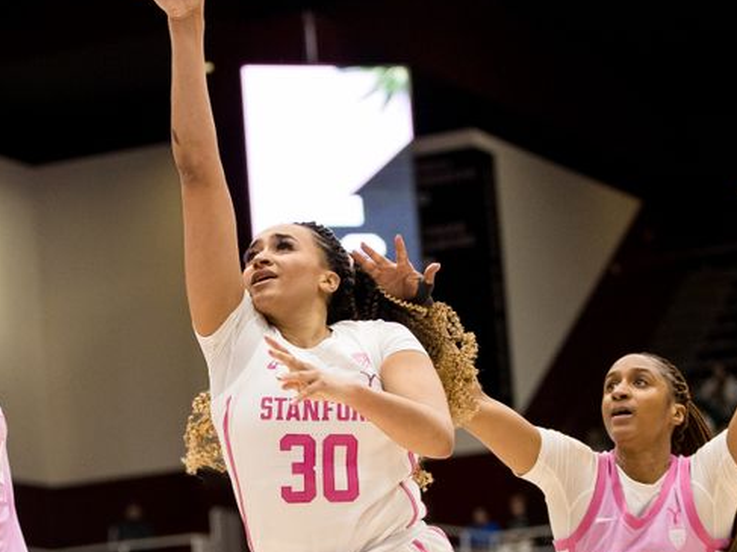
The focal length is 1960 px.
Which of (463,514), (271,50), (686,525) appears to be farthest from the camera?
(463,514)

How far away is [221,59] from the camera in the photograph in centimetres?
1747

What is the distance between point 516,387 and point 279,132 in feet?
26.4

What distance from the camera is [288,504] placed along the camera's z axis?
463cm

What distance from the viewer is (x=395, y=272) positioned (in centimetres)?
525

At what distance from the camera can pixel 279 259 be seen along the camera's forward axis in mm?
4925

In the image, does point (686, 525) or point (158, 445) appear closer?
point (686, 525)

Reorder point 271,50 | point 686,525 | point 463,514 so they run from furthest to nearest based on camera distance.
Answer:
point 463,514
point 271,50
point 686,525

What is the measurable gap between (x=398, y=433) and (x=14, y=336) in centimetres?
1933

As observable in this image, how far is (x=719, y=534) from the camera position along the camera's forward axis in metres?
5.83

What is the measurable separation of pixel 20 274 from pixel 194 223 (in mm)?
18852

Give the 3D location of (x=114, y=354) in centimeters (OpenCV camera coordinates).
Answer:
(-310, 96, 2373)

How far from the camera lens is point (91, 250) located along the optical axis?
23.5 metres

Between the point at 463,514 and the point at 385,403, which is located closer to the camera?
the point at 385,403

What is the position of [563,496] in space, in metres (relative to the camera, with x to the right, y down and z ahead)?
(0.59, 0.67, 5.95)

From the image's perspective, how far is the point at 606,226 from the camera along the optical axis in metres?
25.3

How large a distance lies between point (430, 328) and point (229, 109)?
11893 millimetres

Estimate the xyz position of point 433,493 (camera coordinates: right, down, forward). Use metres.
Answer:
(0.76, 2.55, 22.93)

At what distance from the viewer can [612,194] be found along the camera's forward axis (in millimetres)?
25393

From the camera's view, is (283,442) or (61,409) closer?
(283,442)

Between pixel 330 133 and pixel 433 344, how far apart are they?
35.8 feet

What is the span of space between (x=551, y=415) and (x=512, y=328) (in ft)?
5.04

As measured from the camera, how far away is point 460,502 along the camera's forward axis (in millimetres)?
22939
